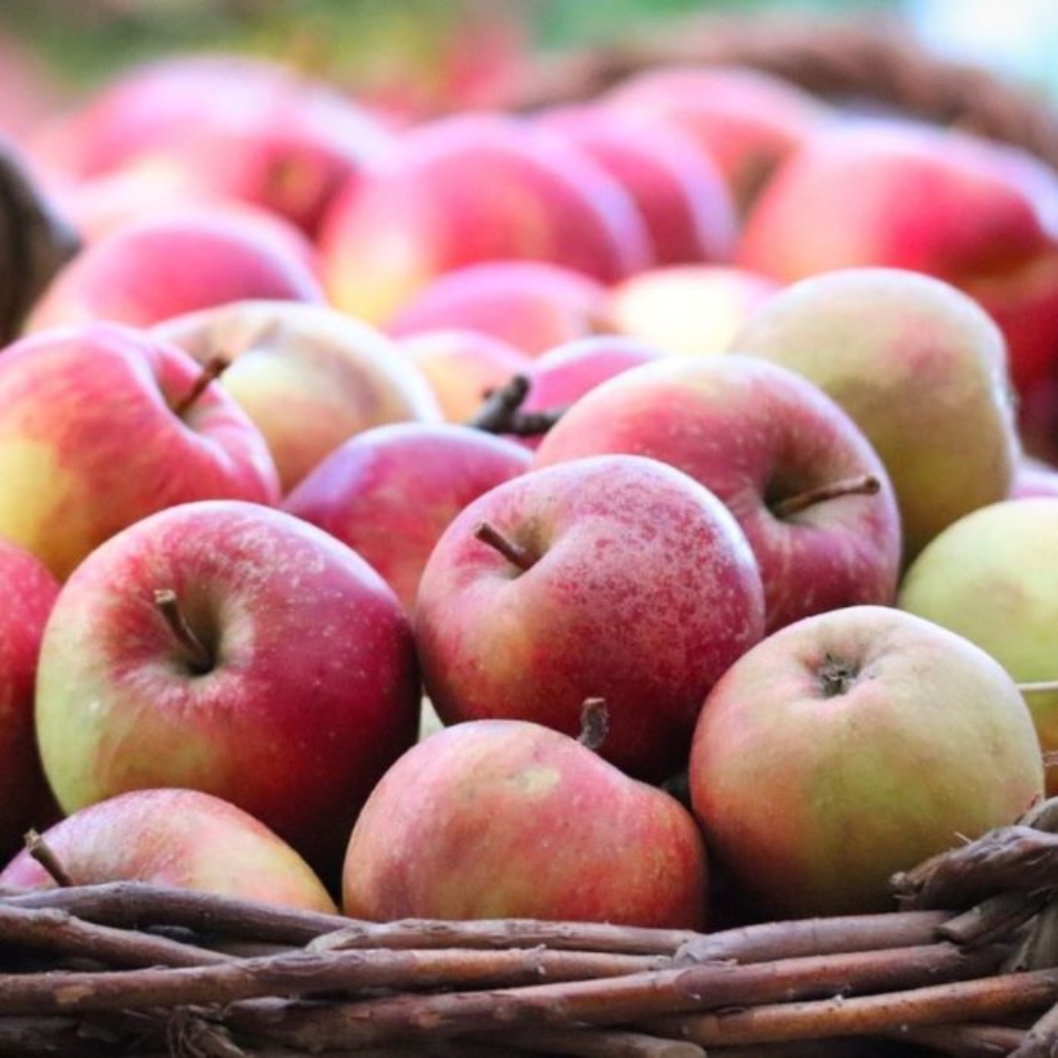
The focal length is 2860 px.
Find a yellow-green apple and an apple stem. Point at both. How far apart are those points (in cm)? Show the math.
Yellow-green apple: at (227, 672), depth ≈ 53.9 cm
Apple stem: at (828, 494), depth ≈ 57.5 cm
Difference in the image plane ≈ 12.2 cm
Depth difference = 57.5 - 53.9 = 3.6 cm
Straight-line distance = √(difference in the image plane² + depth difference²) = √(12.2² + 3.6²) = 12.7 cm
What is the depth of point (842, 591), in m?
0.57
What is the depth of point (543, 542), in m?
0.54
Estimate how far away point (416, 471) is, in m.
0.61
